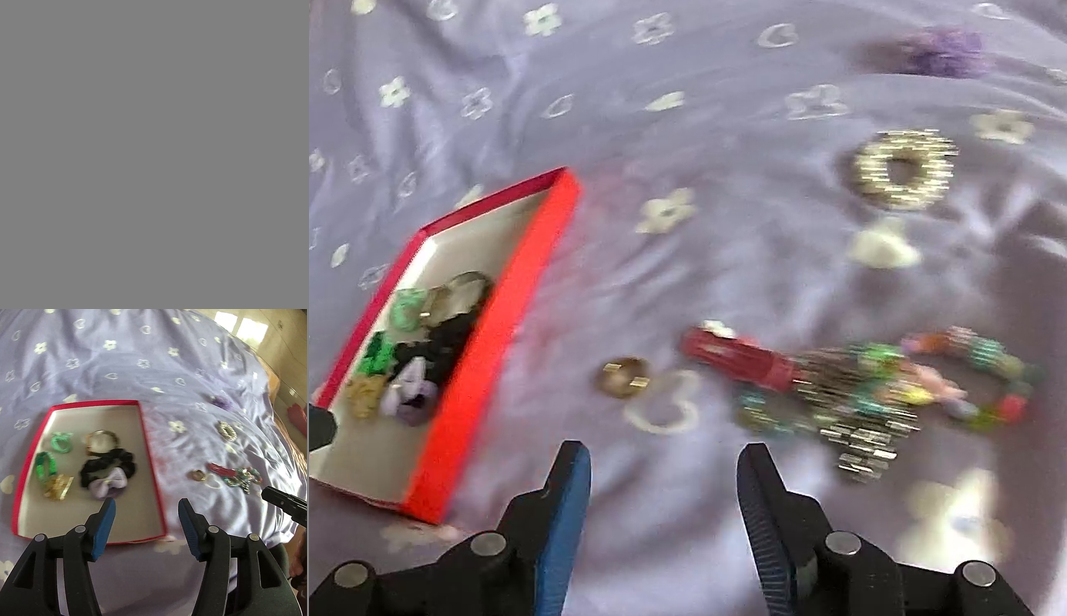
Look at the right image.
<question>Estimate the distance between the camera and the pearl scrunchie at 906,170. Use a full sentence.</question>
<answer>The distance between the lens and the pearl scrunchie at 906,170 is 26 centimeters.</answer>
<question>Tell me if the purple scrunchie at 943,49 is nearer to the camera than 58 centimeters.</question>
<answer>Yes</answer>
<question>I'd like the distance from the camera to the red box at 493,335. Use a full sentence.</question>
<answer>The red box at 493,335 has a depth from the camera of 27 centimeters.</answer>
